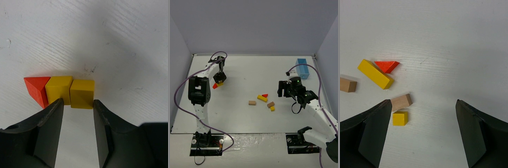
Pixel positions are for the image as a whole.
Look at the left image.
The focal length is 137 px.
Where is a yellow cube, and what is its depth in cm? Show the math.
Location: (82, 93)
Edge pixels: (80, 108), (82, 79)
Span in pixels = √((82 - 80)² + (108 - 79)²) = 29 px
True span ≈ 3.2 cm
Depth = focal length · true span / span in pixels = 137 · 3.2 / 29 = 15.1 cm
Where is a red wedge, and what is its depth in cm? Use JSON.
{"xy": [37, 89], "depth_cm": 14.1}
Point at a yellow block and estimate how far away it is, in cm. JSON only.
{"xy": [59, 89], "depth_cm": 14.1}
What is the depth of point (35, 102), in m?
0.184
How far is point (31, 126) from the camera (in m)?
0.076
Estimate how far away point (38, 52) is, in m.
0.150
